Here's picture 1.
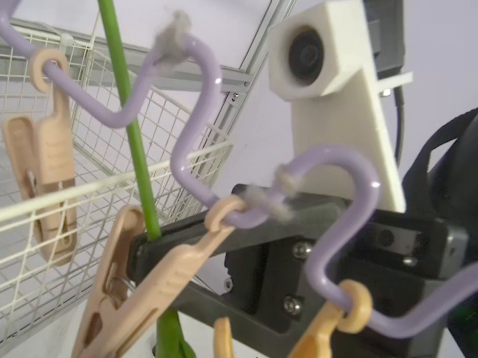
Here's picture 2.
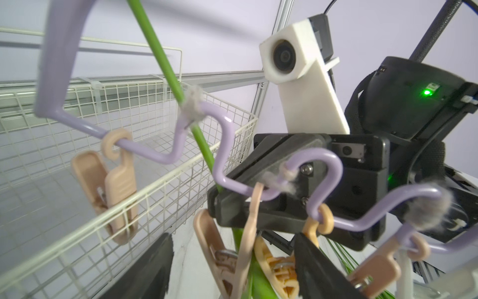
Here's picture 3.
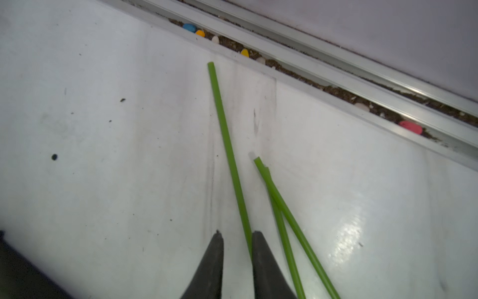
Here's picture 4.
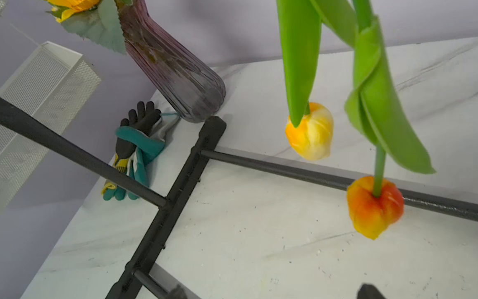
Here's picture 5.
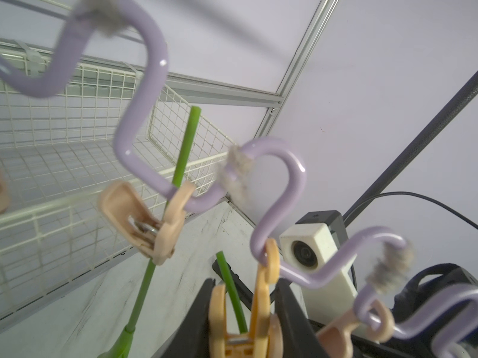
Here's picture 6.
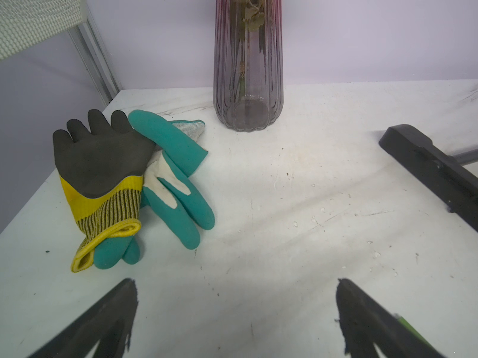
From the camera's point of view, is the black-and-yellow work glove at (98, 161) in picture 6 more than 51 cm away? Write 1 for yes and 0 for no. 0
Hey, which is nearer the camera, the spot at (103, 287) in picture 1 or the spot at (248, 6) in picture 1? spot at (103, 287) in picture 1
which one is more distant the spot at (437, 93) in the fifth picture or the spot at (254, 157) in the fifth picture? spot at (437, 93) in the fifth picture
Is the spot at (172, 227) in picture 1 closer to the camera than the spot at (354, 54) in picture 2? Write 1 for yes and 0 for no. 1
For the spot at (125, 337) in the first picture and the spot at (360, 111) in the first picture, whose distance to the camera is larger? spot at (360, 111) in the first picture
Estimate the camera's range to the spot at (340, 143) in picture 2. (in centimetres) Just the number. 12.0
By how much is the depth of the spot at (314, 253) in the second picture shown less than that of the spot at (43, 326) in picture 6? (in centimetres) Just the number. 7.2
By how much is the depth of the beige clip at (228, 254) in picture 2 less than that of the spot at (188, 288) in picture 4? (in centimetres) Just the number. 27.8
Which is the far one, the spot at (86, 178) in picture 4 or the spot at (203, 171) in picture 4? spot at (86, 178) in picture 4
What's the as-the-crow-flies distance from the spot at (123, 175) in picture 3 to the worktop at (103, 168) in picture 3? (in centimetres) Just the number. 1.9
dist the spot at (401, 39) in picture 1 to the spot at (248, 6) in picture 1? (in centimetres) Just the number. 45.5
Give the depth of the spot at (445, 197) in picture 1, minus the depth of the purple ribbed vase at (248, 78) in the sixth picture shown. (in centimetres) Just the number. -4.8
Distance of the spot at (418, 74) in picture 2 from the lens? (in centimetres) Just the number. 13.2
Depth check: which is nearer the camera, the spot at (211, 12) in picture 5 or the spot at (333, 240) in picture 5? spot at (333, 240) in picture 5
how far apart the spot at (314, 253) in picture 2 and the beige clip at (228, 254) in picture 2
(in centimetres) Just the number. 4.3
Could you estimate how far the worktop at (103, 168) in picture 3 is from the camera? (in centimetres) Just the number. 13.4
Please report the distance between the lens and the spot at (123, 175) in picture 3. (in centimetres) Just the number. 13.1
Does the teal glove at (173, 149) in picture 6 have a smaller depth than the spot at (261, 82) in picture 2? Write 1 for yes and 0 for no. 1
